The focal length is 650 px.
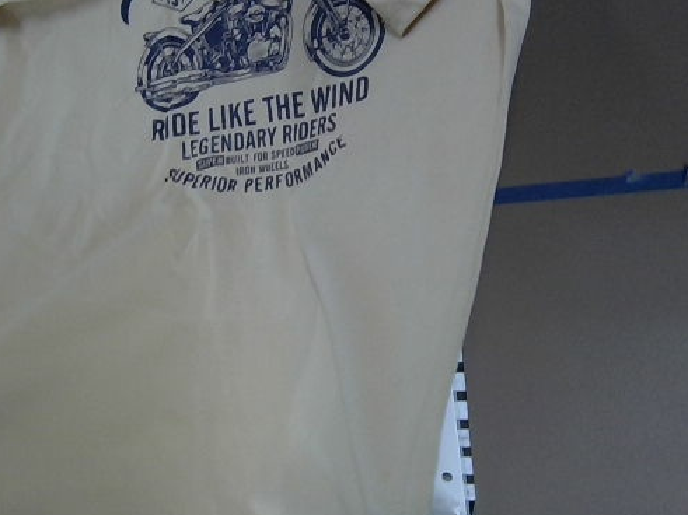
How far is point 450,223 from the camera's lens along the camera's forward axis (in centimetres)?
38.9

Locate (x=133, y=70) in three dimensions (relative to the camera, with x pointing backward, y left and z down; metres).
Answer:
(-0.445, 0.145, -0.129)

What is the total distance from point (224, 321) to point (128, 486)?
119 millimetres

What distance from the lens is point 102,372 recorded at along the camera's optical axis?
0.430 m

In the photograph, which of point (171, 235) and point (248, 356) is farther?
point (171, 235)

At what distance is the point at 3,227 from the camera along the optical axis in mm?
478

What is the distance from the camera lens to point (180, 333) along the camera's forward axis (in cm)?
41.9

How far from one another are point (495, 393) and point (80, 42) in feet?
1.219

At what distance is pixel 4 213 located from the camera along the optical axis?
481 mm

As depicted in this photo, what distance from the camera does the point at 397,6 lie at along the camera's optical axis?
0.383 meters

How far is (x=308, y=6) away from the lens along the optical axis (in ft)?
1.316

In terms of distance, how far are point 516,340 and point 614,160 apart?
0.123m

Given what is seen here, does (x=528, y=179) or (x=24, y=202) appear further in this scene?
(x=24, y=202)

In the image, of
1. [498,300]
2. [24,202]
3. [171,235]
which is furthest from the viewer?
[24,202]

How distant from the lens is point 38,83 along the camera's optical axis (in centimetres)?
47.0

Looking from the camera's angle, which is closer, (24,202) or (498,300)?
(498,300)

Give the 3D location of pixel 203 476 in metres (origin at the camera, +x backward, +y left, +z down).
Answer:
(-0.398, 0.085, 0.133)

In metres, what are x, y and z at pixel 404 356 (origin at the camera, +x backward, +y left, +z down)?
(-0.384, -0.036, 0.058)

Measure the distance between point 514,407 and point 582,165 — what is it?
157 mm

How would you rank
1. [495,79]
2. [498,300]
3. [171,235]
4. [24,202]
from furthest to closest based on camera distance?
[24,202] > [171,235] > [498,300] > [495,79]

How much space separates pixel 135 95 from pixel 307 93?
0.418ft

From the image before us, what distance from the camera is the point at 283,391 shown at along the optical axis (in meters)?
0.398

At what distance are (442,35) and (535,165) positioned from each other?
0.315 ft
